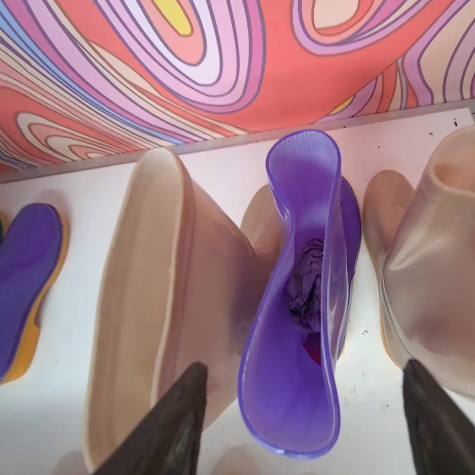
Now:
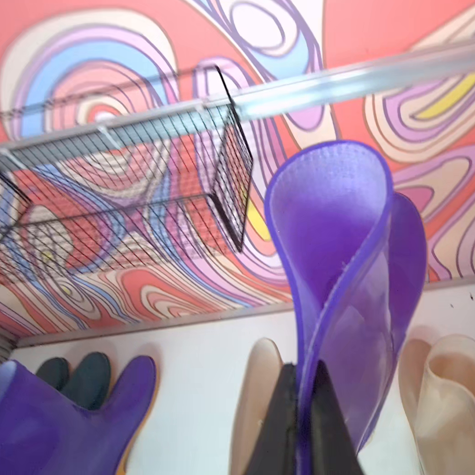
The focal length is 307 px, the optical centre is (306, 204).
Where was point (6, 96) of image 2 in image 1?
out of view
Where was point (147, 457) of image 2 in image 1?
[66, 311]
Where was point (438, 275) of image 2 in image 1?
[418, 99]
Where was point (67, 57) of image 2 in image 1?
out of view
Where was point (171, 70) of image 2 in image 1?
out of view
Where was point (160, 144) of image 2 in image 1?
out of view
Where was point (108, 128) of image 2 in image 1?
out of view
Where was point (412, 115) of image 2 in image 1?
out of view
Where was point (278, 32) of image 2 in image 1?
out of view
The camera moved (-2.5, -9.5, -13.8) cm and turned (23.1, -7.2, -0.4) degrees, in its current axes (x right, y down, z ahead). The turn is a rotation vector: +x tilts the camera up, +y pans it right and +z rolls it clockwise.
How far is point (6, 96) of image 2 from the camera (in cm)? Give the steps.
In image 1: out of view, so can't triangulate
Depth ≈ 41.5 cm
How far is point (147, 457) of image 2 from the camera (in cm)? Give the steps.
In image 1: (66, 311)
Lens distortion: small, but non-square pixels can throw off triangulation
Depth ≈ 54.0 cm
